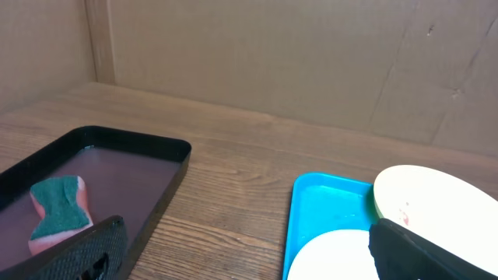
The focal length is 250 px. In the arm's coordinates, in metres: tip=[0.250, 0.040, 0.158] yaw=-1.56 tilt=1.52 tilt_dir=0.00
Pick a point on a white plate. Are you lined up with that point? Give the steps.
White plate: pixel (334, 257)
Going straight down, the gripper lands: below the picture
Gap right in the picture ≈ 0.119 m
Gap up in the picture ≈ 0.116 m
Picture right, in the arm's axes = (cos(yaw), sin(yaw)) = (cos(-1.56), sin(-1.56)) = (0.011, -1.000)
Picture up, in the arm's axes = (-sin(yaw), cos(yaw)) = (1.000, 0.011)
Move = gap right × picture right + gap up × picture up = 0.119 × (0.011, -1.000) + 0.116 × (1.000, 0.011) = (0.117, -0.118) m
Goal = tip + move = (0.250, 0.040) + (0.117, -0.118) = (0.367, -0.078) m
Distance to move = √(0.117² + (-0.118)²) = 0.166 m
Lined up (within 0.02 m)? 0.166 ≥ 0.02, so no
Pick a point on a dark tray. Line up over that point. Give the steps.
Dark tray: pixel (128, 163)
Going straight down, the gripper lands: below the picture
Gap right in the picture ≈ -0.162 m
Gap up in the picture ≈ 0.252 m
Picture right, in the arm's axes = (cos(yaw), sin(yaw)) = (cos(-1.56), sin(-1.56)) = (0.011, -1.000)
Picture up, in the arm's axes = (-sin(yaw), cos(yaw)) = (1.000, 0.011)
Move = gap right × picture right + gap up × picture up = -0.162 × (0.011, -1.000) + 0.252 × (1.000, 0.011) = (0.250, 0.165) m
Goal = tip + move = (0.250, 0.040) + (0.250, 0.165) = (0.500, 0.205) m
Distance to move = √(0.250² + 0.165²) = 0.300 m
Lined up already (within 0.02 m)? 0.300 ≥ 0.02, so no
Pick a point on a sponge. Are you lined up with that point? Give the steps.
Sponge: pixel (57, 194)
Going straight down, the gripper lands: below the picture
Gap right in the picture ≈ -0.196 m
Gap up in the picture ≈ 0.148 m
Picture right, in the arm's axes = (cos(yaw), sin(yaw)) = (cos(-1.56), sin(-1.56)) = (0.011, -1.000)
Picture up, in the arm's axes = (-sin(yaw), cos(yaw)) = (1.000, 0.011)
Move = gap right × picture right + gap up × picture up = -0.196 × (0.011, -1.000) + 0.148 × (1.000, 0.011) = (0.146, 0.198) m
Goal = tip + move = (0.250, 0.040) + (0.146, 0.198) = (0.396, 0.238) m
Distance to move = √(0.146² + 0.198²) = 0.246 m
Lined up (within 0.02 m)? 0.246 ≥ 0.02, so no
